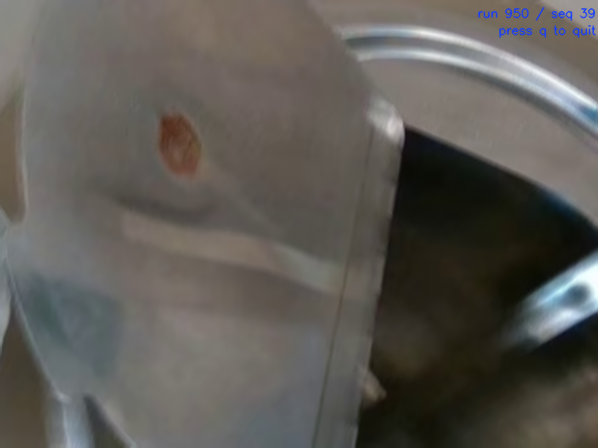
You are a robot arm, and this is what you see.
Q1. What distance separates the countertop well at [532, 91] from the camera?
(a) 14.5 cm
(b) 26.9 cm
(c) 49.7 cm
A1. b

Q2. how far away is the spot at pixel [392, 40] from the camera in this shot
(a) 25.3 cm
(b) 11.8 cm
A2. a

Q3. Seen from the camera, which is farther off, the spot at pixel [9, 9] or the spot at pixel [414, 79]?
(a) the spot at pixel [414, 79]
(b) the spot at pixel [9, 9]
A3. a

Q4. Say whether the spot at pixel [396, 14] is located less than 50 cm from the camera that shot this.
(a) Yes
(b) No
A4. a

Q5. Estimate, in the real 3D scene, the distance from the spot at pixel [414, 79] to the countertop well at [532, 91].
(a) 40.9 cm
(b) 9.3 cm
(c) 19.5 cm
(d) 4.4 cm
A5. d

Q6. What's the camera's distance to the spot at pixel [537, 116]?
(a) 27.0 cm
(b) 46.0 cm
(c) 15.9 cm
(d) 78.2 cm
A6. a

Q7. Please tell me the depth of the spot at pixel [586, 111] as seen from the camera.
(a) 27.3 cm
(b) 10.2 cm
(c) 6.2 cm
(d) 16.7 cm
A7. a

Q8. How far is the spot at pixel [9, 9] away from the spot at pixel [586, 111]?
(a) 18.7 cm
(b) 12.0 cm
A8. a

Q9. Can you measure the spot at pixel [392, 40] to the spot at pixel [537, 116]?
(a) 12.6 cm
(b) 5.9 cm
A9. b

